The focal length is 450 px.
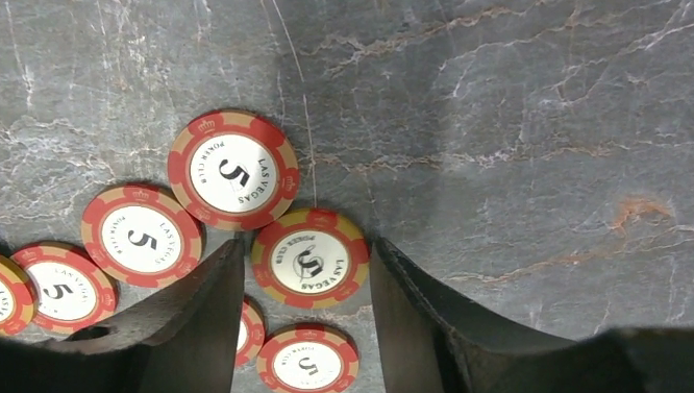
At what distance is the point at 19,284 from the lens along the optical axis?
145mm

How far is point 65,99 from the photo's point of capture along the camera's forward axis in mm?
123

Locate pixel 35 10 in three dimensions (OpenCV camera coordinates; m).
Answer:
(-0.082, -0.049, 0.112)

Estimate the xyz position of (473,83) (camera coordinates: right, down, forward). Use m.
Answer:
(0.035, -0.032, 0.130)

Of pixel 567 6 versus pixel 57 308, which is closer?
pixel 567 6

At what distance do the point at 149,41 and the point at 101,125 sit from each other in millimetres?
30

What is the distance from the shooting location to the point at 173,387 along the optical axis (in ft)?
0.231

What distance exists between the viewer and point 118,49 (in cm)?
11.8

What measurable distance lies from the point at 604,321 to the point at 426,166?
0.098 meters

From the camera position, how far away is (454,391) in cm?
6.4

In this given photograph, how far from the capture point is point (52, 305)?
154mm

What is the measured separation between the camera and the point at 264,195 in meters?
0.139

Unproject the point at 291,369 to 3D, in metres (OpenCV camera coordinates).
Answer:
(-0.022, 0.068, 0.176)

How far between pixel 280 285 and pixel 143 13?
0.094 metres

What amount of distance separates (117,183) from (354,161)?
0.075 metres

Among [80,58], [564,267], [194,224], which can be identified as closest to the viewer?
[80,58]

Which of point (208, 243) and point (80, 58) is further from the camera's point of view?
point (208, 243)

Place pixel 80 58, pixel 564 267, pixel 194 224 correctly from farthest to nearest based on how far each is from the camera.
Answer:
1. pixel 564 267
2. pixel 194 224
3. pixel 80 58

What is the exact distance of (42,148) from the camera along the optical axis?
0.129 meters

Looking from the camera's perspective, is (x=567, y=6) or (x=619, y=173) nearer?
(x=567, y=6)

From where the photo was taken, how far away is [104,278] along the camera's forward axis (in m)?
0.150

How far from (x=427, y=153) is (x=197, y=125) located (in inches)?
2.72

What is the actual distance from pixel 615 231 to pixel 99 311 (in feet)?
0.596
